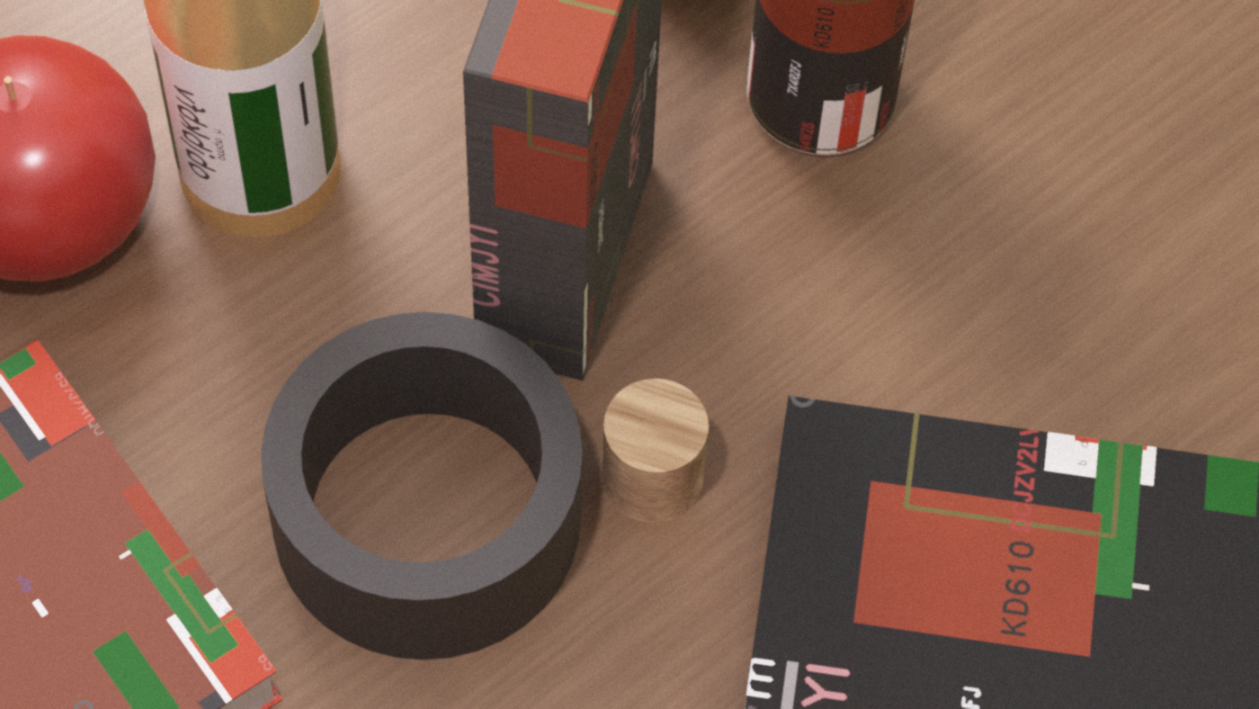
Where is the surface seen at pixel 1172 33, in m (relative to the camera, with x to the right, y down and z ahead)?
(0.196, -0.116, 1.115)

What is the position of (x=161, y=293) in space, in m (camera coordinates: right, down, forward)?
(-0.160, -0.021, 1.055)

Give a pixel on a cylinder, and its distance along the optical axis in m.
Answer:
[654, 450], 0.989 m

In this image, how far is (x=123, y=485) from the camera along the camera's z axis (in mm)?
994

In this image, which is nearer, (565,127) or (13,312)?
(565,127)

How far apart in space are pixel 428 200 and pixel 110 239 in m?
0.115

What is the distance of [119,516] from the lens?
0.989m

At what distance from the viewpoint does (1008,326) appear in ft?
3.468

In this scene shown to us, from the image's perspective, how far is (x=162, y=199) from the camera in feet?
3.520

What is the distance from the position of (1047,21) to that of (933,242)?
0.103 metres

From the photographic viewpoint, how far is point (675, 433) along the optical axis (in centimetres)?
99.2

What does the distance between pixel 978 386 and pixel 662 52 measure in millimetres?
170

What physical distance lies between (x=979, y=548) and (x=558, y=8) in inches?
9.17

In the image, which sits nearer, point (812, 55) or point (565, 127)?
point (565, 127)

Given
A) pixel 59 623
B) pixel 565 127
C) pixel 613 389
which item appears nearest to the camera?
pixel 565 127

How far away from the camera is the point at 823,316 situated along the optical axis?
1.057 meters

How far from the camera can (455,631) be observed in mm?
977

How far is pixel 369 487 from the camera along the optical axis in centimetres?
102.3
